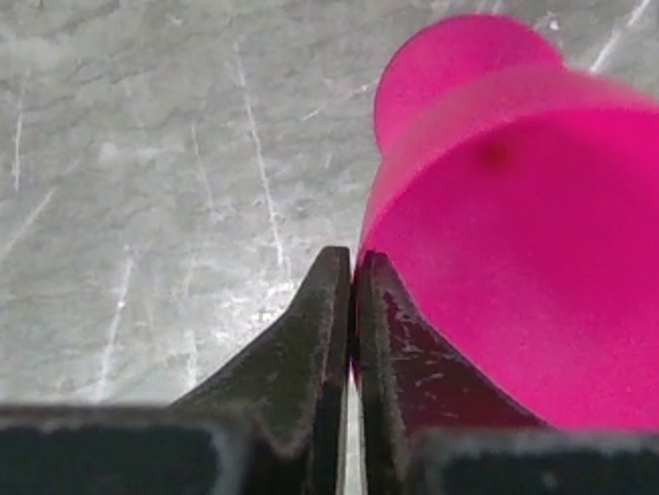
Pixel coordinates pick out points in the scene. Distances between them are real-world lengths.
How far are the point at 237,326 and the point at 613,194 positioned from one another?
186 millimetres

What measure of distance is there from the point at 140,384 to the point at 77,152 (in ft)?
0.337

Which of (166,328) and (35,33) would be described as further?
(166,328)

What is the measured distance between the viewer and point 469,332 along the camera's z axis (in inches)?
7.23

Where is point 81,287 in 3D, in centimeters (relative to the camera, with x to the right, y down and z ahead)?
(-9.9, 1.6, 32.6)

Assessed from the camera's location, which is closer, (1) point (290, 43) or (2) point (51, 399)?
(1) point (290, 43)

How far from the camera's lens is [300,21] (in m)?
0.279

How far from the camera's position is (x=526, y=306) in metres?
0.187

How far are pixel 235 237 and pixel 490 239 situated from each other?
0.136 metres

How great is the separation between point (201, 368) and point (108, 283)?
2.05 inches

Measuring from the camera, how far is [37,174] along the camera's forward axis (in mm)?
308

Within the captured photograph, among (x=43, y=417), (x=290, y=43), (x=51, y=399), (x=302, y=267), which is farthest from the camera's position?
(x=51, y=399)

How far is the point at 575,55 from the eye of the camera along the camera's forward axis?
279 mm

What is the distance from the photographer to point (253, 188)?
1.002 ft

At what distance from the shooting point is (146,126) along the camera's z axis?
0.298m

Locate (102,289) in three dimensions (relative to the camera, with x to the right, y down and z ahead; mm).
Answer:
(-91, 16, 326)

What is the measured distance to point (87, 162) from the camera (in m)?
0.304

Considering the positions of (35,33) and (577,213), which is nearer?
(577,213)

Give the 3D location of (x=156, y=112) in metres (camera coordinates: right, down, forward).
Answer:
(-0.064, -0.051, 0.295)

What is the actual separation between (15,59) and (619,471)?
297 millimetres

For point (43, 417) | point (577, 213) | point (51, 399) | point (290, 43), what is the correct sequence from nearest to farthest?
point (43, 417) < point (577, 213) < point (290, 43) < point (51, 399)

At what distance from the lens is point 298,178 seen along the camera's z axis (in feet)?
0.993
